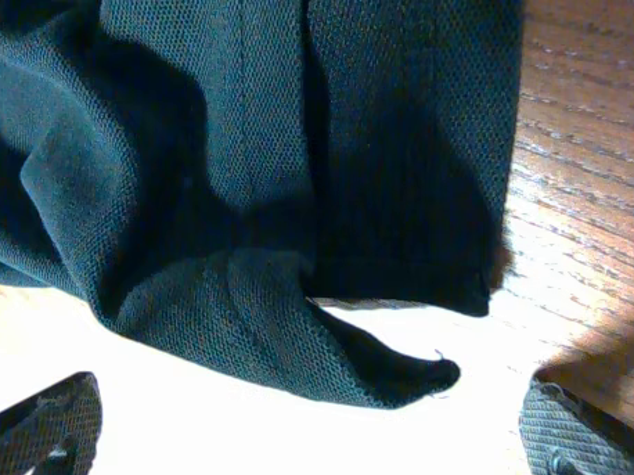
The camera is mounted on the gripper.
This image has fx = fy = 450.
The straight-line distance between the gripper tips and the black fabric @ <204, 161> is 6.1cm.
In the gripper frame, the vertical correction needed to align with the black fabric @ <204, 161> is 4.6cm up.
